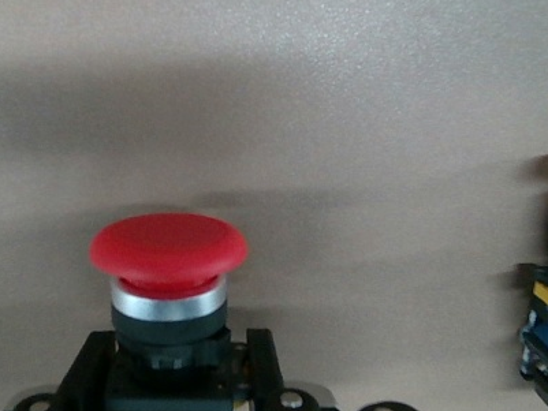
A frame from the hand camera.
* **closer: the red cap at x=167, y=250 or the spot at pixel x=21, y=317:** The red cap at x=167, y=250
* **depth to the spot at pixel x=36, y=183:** 157 millimetres
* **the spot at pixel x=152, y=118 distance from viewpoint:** 156 millimetres
